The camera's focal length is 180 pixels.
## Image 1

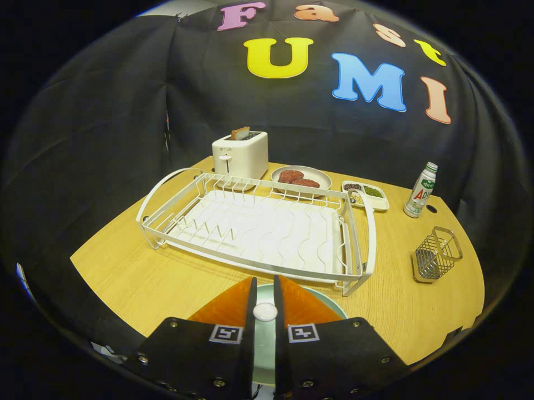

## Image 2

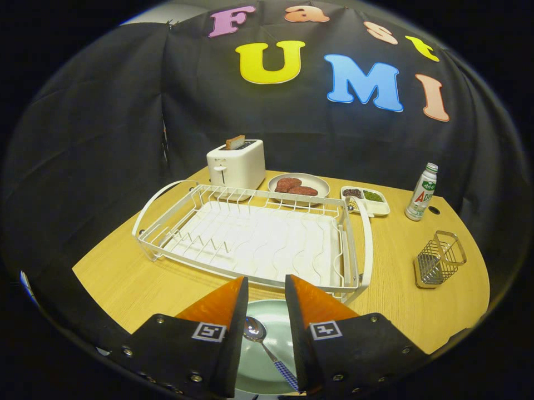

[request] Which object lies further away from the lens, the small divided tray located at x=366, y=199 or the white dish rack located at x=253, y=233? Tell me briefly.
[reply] It's the small divided tray.
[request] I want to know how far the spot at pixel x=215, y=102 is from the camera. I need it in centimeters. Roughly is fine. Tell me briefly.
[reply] Maybe 72 centimetres.
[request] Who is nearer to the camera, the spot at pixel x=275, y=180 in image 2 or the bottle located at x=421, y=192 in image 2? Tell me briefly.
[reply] I'd say the bottle located at x=421, y=192 in image 2.
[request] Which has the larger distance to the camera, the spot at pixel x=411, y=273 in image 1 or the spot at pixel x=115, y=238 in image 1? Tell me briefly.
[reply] The spot at pixel x=115, y=238 in image 1 is more distant.
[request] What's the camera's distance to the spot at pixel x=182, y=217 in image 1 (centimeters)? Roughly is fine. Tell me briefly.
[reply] Depth: 39 centimetres.
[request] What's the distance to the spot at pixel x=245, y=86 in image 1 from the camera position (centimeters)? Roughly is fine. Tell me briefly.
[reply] Roughly 67 centimetres from the viewpoint.
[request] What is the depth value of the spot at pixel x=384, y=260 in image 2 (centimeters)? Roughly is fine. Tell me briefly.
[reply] About 30 centimetres.
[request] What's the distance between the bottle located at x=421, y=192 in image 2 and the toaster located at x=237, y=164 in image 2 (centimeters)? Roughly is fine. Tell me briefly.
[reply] Close to 51 centimetres.
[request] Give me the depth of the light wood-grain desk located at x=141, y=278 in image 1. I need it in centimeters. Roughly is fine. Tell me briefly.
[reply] Roughly 25 centimetres.
